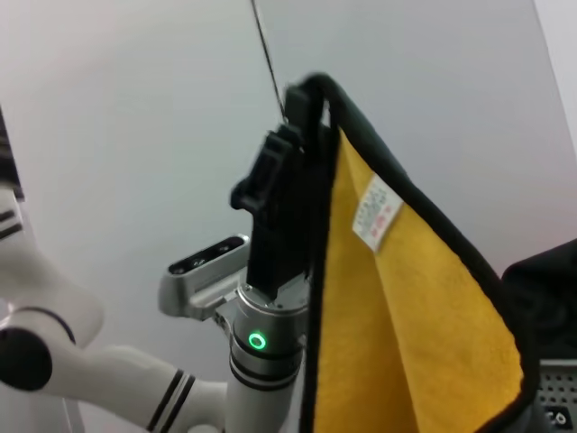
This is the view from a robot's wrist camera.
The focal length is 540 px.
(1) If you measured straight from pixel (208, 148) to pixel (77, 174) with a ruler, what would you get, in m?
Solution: ~0.186 meters
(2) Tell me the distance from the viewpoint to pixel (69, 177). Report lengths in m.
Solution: ~0.762 meters
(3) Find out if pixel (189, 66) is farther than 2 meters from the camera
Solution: no
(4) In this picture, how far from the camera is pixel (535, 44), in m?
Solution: ~0.680 meters
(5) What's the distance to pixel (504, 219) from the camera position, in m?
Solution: ~0.687 meters
